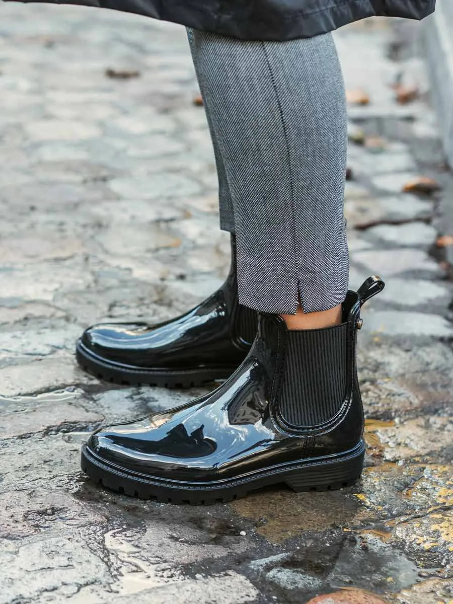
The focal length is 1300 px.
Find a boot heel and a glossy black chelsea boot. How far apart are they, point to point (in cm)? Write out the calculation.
Boot heel: at (327, 474), depth ~ 134.2 cm
Glossy black chelsea boot: at (250, 422), depth ~ 132.5 cm
Difference across the image ~ 9.7 cm
Depth difference = 134.2 - 132.5 = 1.7 cm
Total distance = sqrt(difference across the image**2 + depth difference**2) = sqrt(9.7**2 + 1.7**2) = 9.8 cm
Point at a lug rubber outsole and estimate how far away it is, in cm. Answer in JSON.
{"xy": [230, 488], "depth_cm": 131.2}
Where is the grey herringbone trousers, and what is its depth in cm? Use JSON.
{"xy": [280, 165], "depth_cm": 122.1}
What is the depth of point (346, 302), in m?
1.329
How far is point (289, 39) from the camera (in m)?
1.174
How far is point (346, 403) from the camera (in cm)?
134.7
